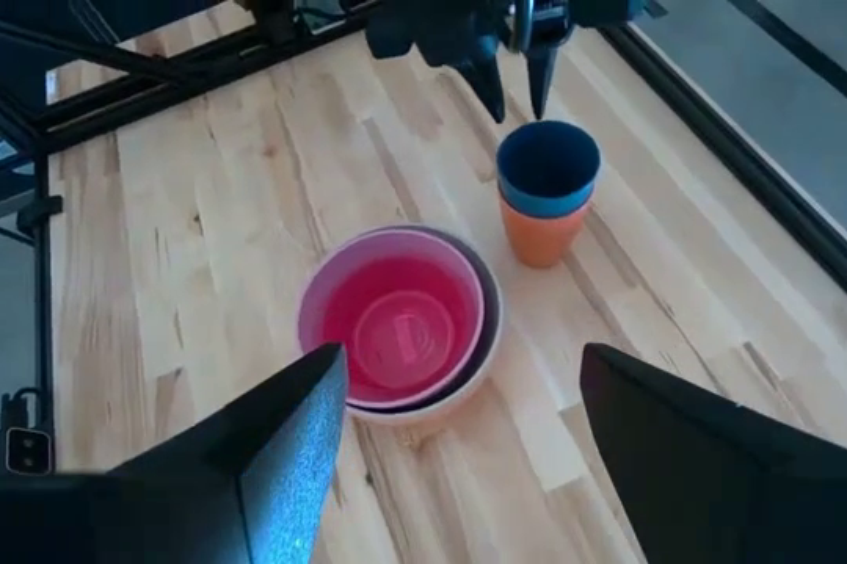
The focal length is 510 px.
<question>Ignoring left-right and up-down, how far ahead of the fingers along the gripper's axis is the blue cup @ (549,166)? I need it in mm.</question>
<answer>That'd be 343 millimetres.</answer>
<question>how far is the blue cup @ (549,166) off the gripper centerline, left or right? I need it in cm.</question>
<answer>9.9 centimetres to the right to line up with the blue cup @ (549,166).</answer>
